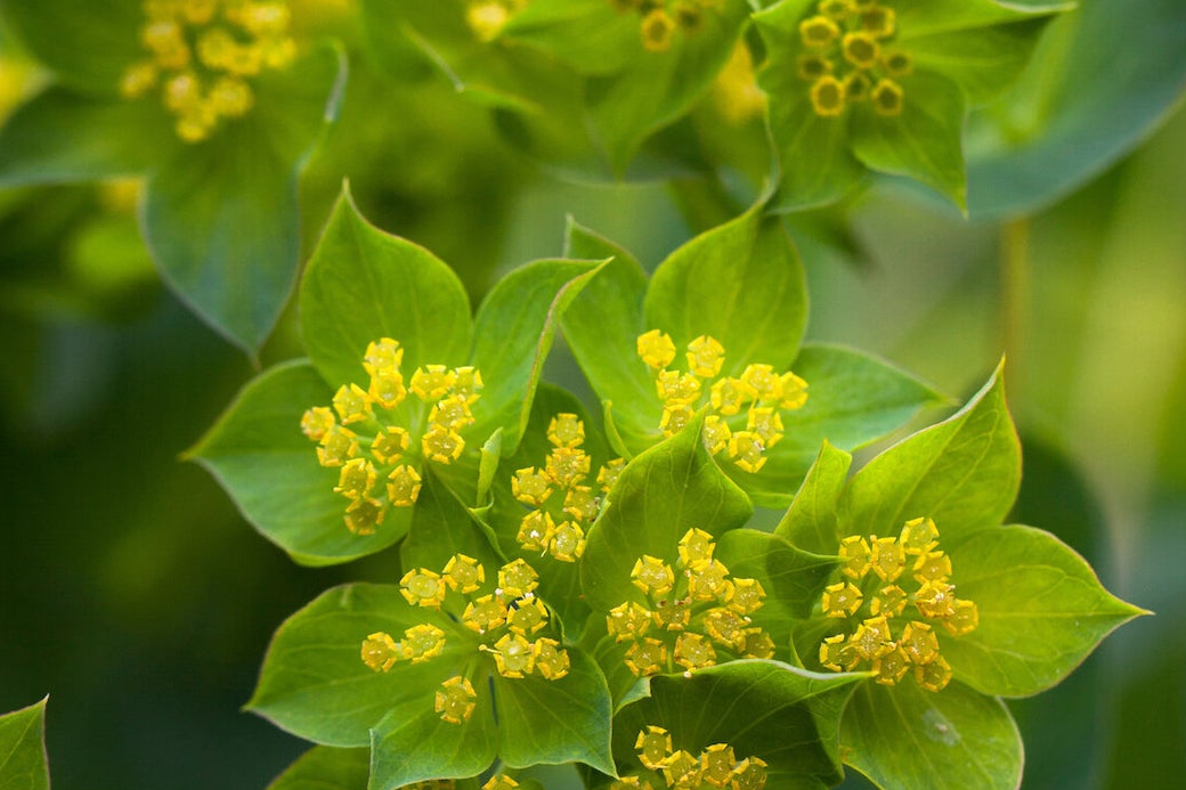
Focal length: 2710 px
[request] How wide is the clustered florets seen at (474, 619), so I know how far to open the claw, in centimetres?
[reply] 1.1
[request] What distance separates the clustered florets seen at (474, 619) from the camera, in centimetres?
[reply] 16.1
